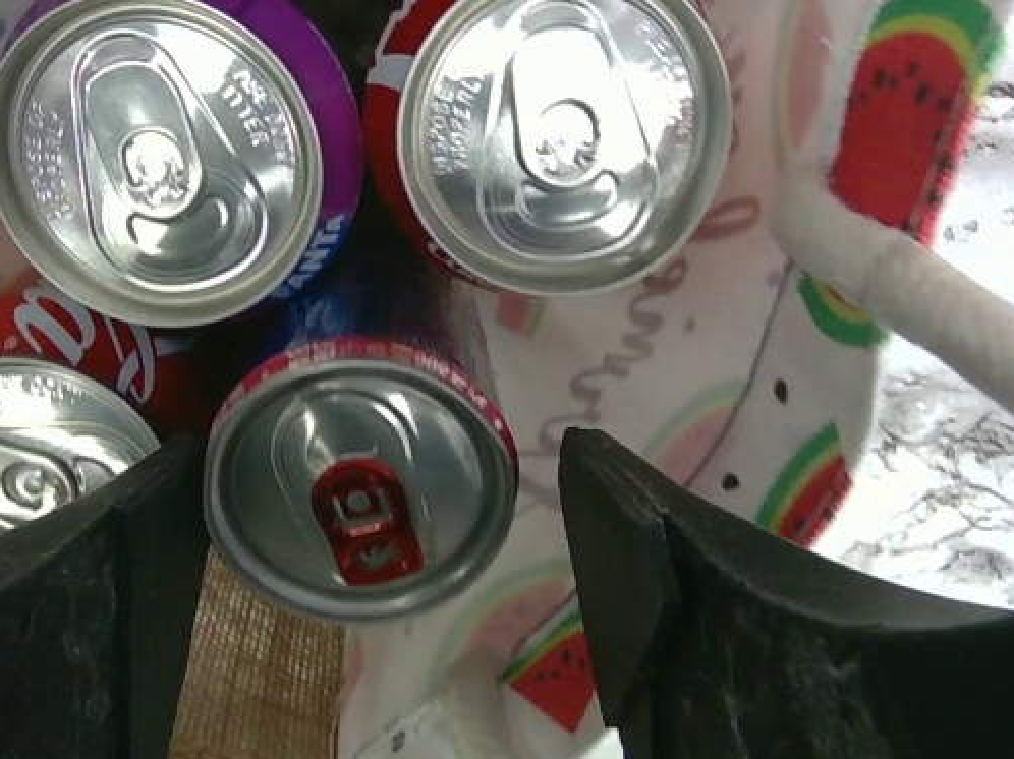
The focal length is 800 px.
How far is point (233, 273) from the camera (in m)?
0.135
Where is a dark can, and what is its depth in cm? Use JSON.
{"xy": [361, 469], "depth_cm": 12.8}
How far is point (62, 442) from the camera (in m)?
0.145
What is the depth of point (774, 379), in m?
0.134
